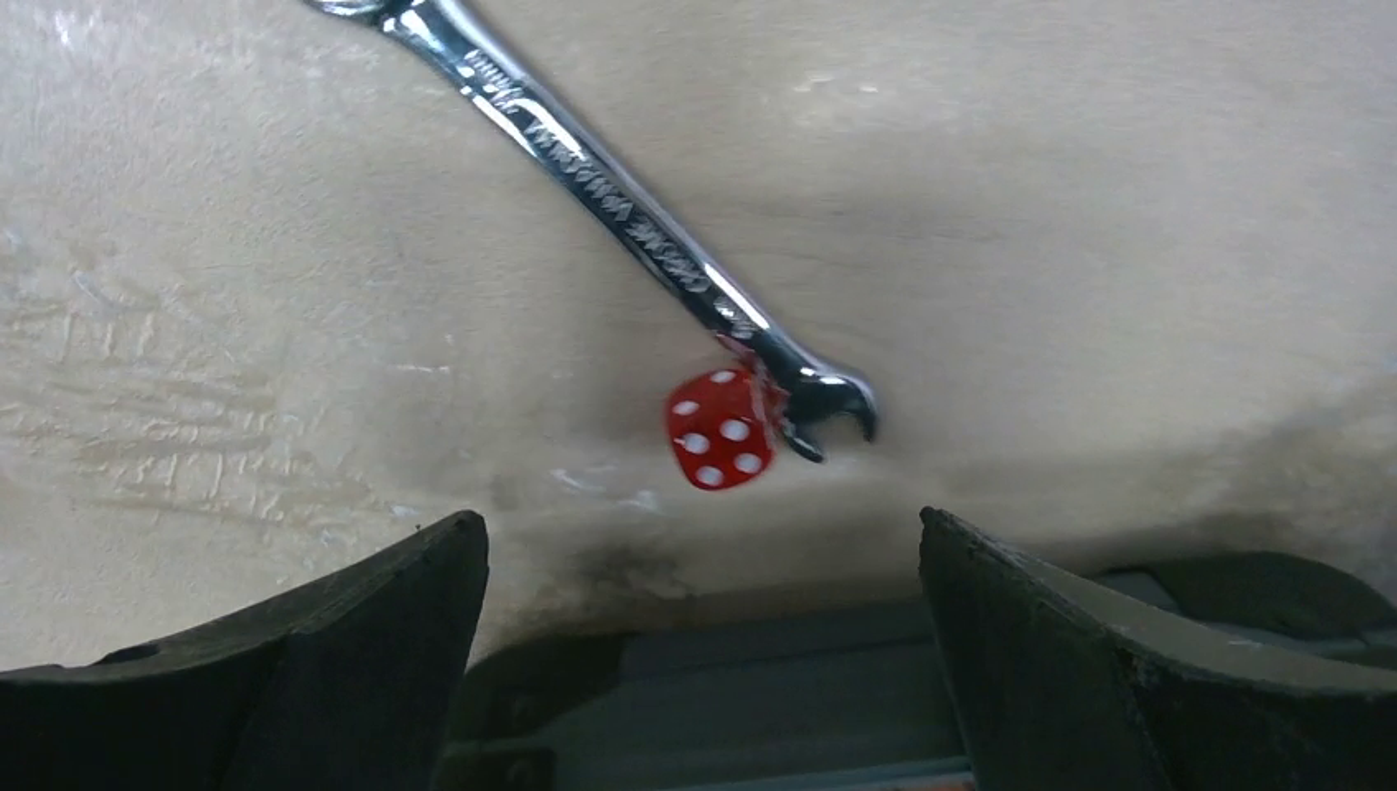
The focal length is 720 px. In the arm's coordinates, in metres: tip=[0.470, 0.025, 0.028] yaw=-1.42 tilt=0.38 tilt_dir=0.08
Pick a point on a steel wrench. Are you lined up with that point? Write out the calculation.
Steel wrench: pixel (626, 213)
Going straight down, the gripper lands at: (701, 501)
Offset right in the picture ≈ -0.014 m
Offset up in the picture ≈ 0.064 m
Picture right, in the arm's axes = (cos(yaw), sin(yaw)) = (cos(-1.42), sin(-1.42)) = (0.150, -0.989)
Picture up, in the arm's axes = (-sin(yaw), cos(yaw)) = (0.989, 0.150)
Move = offset right × picture right + offset up × picture up = -0.014 × (0.150, -0.989) + 0.064 × (0.989, 0.150) = (0.061, 0.023) m
New position = tip + move = (0.470, 0.025) + (0.061, 0.023) = (0.531, 0.048) m
Length of the move = √(0.061² + 0.023²) = 0.065 m
Lined up (within 0.02 m)? 0.065 ≥ 0.02, so no
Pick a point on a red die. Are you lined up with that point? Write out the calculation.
Red die: pixel (720, 429)
Going straight down, the gripper lands at: (701, 501)
Offset right in the picture ≈ 0.003 m
Offset up in the picture ≈ 0.027 m
Picture right, in the arm's axes = (cos(yaw), sin(yaw)) = (cos(-1.42), sin(-1.42)) = (0.150, -0.989)
Picture up, in the arm's axes = (-sin(yaw), cos(yaw)) = (0.989, 0.150)
Move = offset right × picture right + offset up × picture up = 0.003 × (0.150, -0.989) + 0.027 × (0.989, 0.150) = (0.027, 0.001) m
New position = tip + move = (0.470, 0.025) + (0.027, 0.001) = (0.497, 0.026) m
Length of the move = √(0.027² + 0.001²) = 0.027 m
Lined up (within 0.02 m)? 0.027 ≥ 0.02, so no
